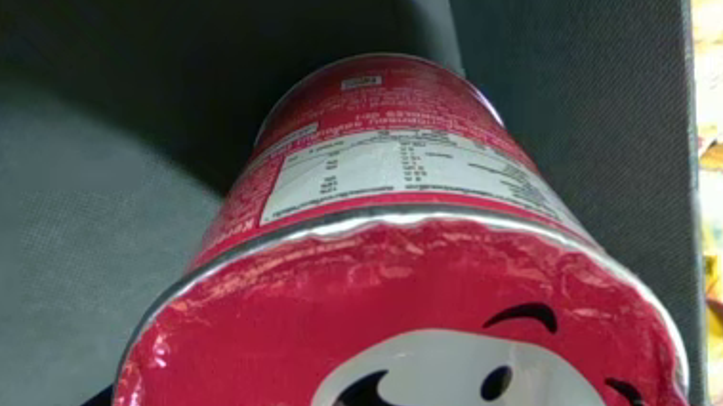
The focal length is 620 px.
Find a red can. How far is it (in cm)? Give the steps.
Pixel: (405, 351)
Endpoints: (180, 282), (640, 282)
Apparent span = 640 - 180 = 460 px
Real span ~ 4.6 cm
Depth = focal length * real span / apparent span = 620 * 4.6 / 460 = 6.2 cm
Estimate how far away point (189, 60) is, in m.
0.150
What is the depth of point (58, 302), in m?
0.144
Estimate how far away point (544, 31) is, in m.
0.157
